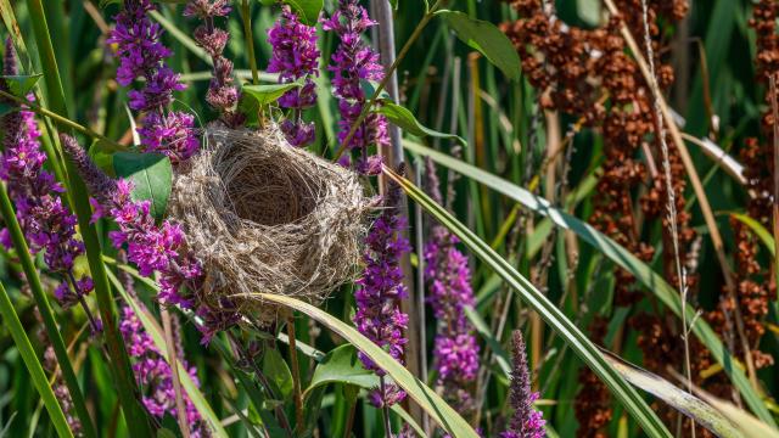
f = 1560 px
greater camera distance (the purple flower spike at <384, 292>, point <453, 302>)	point <453, 302>
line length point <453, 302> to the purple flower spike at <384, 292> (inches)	8.2
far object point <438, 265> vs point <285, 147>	point <438, 265>
